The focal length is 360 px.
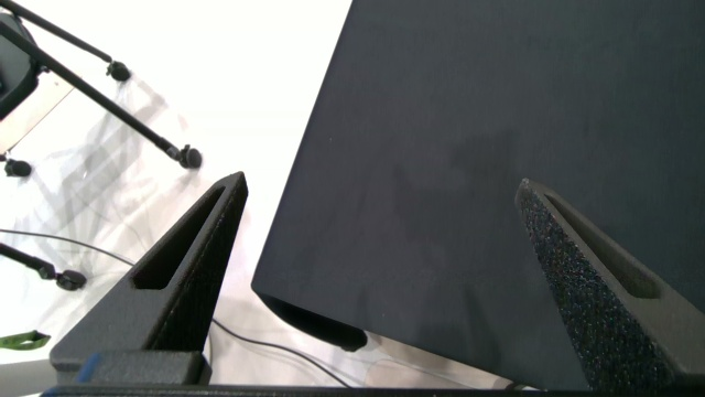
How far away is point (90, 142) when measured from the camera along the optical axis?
155.8 centimetres

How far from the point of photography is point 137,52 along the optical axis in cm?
162.8

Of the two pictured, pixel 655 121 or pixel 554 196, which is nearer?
pixel 554 196

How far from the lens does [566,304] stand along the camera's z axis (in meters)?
0.10

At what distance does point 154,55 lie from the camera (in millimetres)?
1587

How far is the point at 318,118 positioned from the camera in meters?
0.42

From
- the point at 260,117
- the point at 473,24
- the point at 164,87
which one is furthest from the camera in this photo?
the point at 164,87

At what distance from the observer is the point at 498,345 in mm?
310

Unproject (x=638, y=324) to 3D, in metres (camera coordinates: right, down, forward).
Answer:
(0.056, 0.025, 0.069)

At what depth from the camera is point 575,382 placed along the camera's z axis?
0.945ft

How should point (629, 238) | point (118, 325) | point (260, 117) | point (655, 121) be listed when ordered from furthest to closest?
1. point (260, 117)
2. point (655, 121)
3. point (629, 238)
4. point (118, 325)

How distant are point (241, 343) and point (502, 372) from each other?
95.5cm

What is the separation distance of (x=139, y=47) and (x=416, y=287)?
1832mm

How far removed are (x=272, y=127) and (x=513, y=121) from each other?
1040 millimetres

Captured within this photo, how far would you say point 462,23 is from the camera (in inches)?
16.22

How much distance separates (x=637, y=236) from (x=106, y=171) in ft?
5.70

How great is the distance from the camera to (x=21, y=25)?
1198 mm

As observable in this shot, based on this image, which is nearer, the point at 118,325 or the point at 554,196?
the point at 118,325

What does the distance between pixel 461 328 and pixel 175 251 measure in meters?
0.29

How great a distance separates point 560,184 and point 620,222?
0.190 feet

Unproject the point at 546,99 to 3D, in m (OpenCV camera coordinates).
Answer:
(0.198, -0.100, 0.362)

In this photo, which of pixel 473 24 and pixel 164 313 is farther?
pixel 473 24

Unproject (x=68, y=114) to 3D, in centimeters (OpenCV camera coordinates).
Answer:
(-133.2, -39.4, 166.2)
